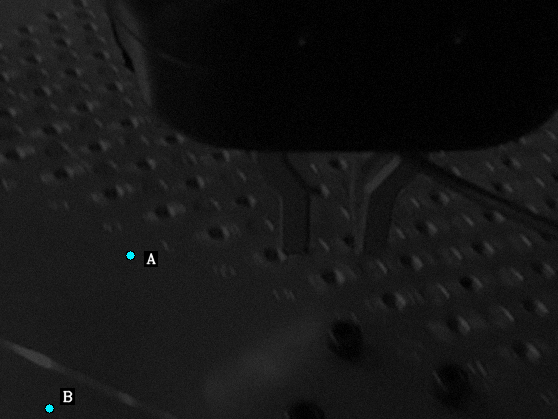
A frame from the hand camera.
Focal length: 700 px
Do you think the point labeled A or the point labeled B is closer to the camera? The point labeled B
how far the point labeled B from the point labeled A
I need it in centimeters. 6 cm
